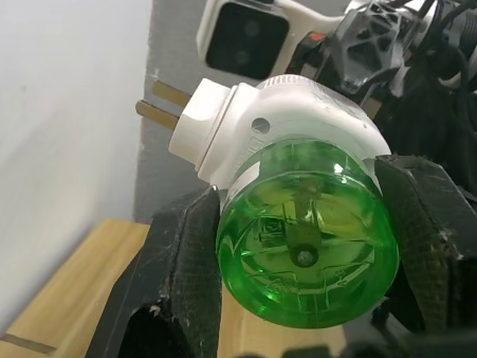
[INFO] estimated width of the translucent green plastic liquid bottle: 39 millimeters
[INFO] depth of the translucent green plastic liquid bottle: 94 millimeters
